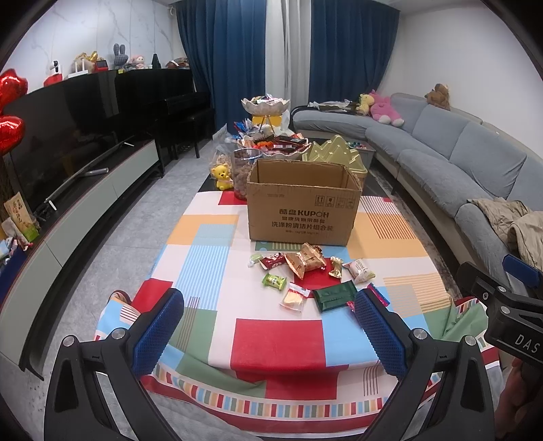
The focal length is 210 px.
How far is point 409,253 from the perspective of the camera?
17.82 inches

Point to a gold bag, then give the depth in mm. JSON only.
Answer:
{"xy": [304, 261], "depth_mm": 393}

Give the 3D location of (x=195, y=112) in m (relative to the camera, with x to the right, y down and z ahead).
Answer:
(-0.837, -1.349, 2.013)

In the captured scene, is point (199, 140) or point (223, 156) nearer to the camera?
point (223, 156)

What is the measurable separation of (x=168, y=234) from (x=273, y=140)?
81.2 centimetres

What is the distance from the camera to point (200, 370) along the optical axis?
0.868ft

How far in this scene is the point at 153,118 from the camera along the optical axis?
143.3 centimetres

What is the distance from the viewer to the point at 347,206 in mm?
400

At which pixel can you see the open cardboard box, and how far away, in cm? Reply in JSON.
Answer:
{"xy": [302, 206], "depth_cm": 41.4}

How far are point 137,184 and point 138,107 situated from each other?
729 millimetres

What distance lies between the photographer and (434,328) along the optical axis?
11.28 inches

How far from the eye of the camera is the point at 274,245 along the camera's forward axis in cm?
48.3

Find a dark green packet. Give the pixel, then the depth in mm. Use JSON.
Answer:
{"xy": [335, 295], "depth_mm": 365}

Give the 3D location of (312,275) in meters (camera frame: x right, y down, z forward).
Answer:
(0.088, 0.092, 0.415)

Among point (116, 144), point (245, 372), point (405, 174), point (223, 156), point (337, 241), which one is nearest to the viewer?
point (245, 372)

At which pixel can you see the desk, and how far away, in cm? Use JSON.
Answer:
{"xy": [278, 336], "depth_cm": 31.7}

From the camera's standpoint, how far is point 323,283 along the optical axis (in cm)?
39.9

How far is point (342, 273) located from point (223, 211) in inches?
14.55

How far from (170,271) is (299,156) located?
53.8 cm

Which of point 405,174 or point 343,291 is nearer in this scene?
point 343,291

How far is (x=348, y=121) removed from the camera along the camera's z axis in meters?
1.820

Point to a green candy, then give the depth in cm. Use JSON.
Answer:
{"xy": [273, 281], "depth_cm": 39.0}

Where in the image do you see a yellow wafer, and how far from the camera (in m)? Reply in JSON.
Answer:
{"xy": [294, 300], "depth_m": 0.361}
